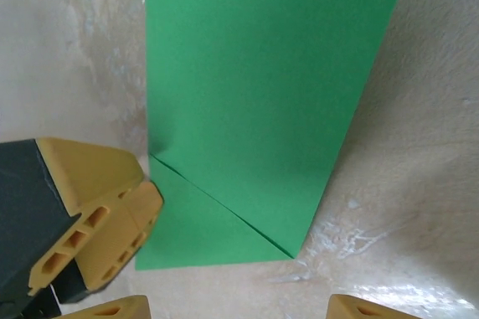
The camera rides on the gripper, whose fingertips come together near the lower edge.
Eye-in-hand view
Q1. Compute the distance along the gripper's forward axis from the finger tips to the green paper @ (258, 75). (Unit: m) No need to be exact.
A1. 0.06 m.

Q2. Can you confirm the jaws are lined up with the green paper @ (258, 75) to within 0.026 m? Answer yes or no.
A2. No.

